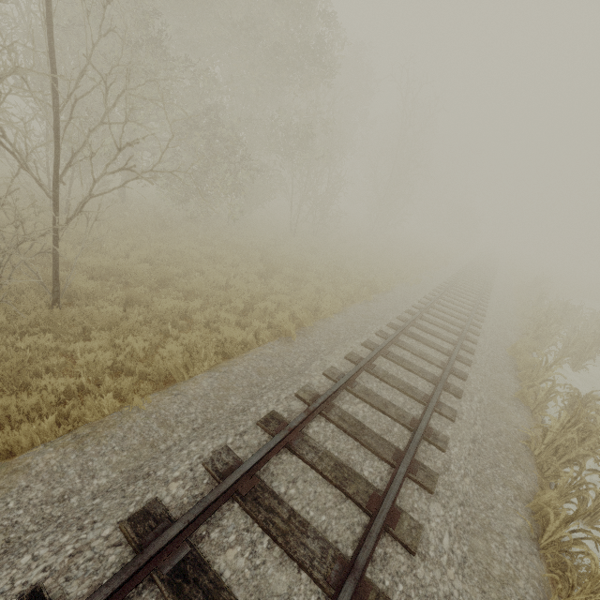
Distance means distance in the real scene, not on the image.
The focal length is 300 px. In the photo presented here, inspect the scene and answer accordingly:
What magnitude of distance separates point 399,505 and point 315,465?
1.20 meters

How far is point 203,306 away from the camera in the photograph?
875 centimetres

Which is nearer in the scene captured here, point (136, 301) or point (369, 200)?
point (136, 301)

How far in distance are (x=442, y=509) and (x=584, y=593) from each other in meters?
1.42

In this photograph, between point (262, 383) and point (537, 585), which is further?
point (262, 383)

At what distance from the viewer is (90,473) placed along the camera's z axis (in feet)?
11.4

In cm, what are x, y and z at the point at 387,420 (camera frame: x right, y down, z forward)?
(158, 217, 539)

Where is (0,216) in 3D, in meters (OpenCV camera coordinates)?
(-9.78, -2.74, 9.80)

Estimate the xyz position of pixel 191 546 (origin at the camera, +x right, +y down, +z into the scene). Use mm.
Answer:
(-1057, 2402, 2928)

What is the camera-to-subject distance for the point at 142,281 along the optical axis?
8430 millimetres

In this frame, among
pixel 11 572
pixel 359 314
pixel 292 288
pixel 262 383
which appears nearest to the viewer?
pixel 11 572

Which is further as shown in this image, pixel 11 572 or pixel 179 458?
pixel 179 458

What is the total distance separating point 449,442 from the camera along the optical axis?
5.30m

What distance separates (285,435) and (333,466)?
78 centimetres

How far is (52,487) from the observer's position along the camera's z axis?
325cm

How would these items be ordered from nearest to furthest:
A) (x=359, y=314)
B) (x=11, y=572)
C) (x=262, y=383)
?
(x=11, y=572), (x=262, y=383), (x=359, y=314)

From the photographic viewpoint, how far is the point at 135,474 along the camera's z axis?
3.53 meters

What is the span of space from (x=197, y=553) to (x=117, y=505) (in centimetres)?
100

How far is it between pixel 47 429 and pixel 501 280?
2826cm

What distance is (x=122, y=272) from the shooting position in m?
8.81

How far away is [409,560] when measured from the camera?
337 centimetres

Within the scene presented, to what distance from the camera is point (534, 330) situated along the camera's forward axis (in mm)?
12352
